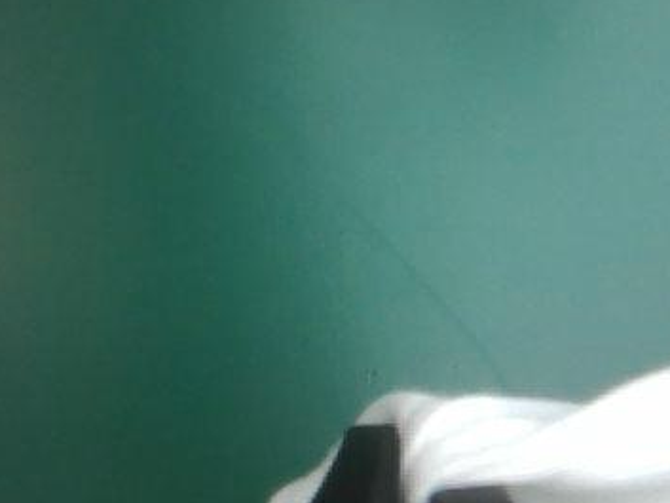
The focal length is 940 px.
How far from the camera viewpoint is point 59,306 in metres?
0.335

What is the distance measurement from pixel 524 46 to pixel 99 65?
0.161 m

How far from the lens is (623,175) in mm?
331

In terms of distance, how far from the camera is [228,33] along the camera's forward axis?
0.365 m

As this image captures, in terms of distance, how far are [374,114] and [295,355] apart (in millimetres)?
95

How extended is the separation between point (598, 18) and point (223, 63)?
144mm

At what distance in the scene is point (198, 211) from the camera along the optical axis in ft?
1.122

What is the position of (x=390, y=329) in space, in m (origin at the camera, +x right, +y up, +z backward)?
(0.019, -0.027, -0.321)

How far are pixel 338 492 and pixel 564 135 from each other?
264 millimetres

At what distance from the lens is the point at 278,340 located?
323 mm

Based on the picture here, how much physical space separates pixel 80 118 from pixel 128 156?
0.025 meters

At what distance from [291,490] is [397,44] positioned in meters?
0.169

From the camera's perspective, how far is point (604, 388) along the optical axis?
1.009 ft

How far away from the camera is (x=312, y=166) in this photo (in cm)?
34.4

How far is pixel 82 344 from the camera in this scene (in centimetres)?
32.9

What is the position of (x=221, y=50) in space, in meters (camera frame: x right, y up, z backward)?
(-0.043, 0.077, -0.363)

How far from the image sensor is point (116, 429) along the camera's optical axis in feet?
1.045

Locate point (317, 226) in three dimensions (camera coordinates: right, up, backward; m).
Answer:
(-0.006, 0.009, -0.336)
